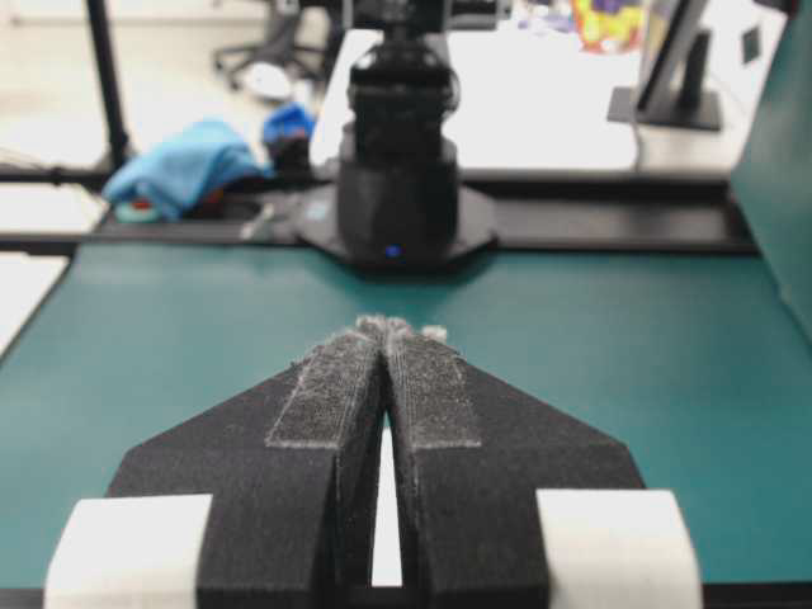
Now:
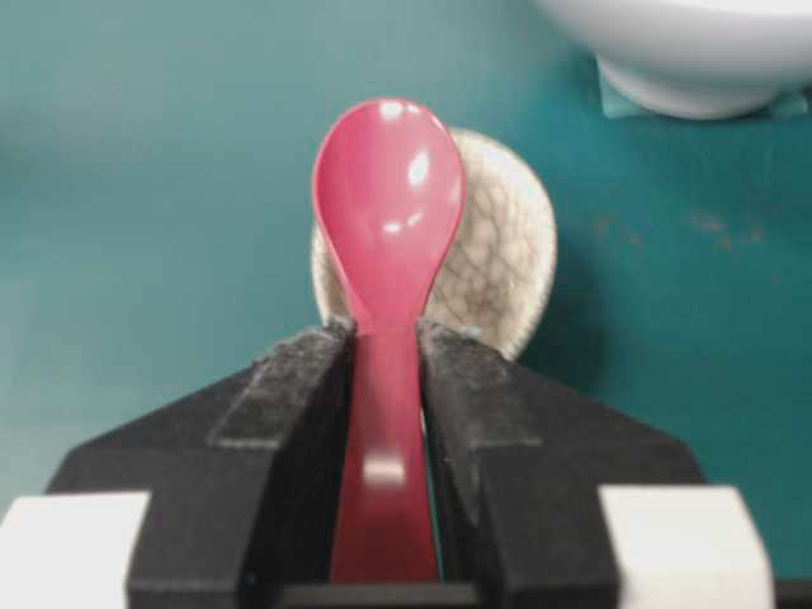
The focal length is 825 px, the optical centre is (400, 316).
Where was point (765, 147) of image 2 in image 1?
out of view
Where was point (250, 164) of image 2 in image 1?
out of view
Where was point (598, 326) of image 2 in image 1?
out of view
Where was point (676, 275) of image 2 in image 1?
out of view
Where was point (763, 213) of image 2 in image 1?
out of view
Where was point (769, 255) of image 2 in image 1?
out of view
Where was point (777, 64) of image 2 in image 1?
out of view
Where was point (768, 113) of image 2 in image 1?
out of view
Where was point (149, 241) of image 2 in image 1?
out of view
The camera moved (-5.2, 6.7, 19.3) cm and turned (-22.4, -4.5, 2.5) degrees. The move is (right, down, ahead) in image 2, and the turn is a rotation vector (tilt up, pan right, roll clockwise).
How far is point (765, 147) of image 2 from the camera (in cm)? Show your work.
In image 1: out of view, so can't triangulate
Depth by eye ≈ 26.4 cm
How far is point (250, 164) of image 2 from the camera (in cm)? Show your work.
In image 1: out of view, so can't triangulate
Depth by eye ≈ 27.2 cm
